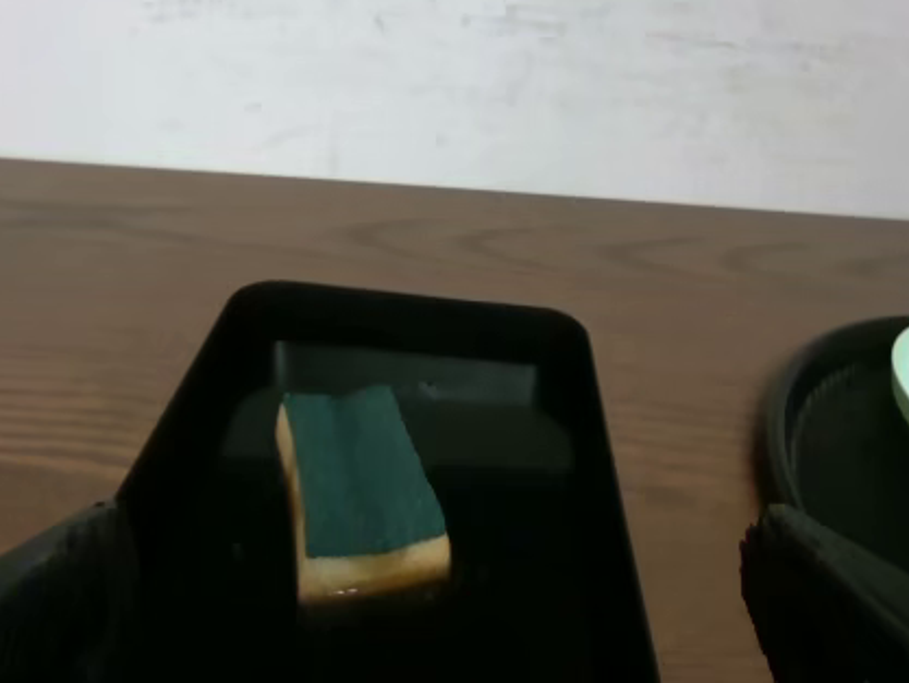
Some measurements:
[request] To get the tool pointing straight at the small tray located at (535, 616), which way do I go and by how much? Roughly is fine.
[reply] right 1 inch / down 6 inches
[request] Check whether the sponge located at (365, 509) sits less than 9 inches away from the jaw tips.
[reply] yes
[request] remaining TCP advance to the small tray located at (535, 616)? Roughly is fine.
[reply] 5 inches
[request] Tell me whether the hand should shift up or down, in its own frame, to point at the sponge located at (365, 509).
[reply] down
